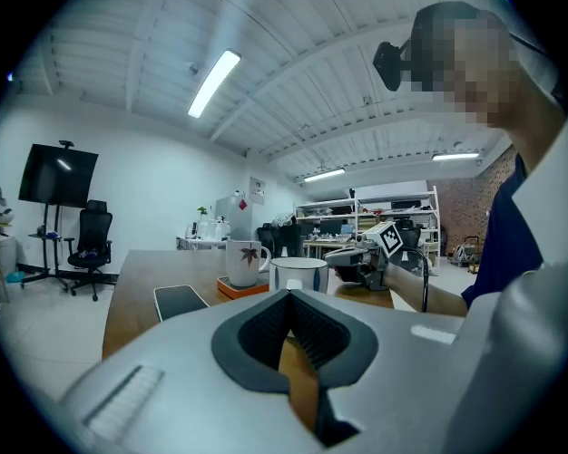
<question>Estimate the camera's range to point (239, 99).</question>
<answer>About 1.65m</answer>
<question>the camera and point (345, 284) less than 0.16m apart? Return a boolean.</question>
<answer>False</answer>
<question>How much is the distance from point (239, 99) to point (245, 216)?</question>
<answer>About 2.02m</answer>
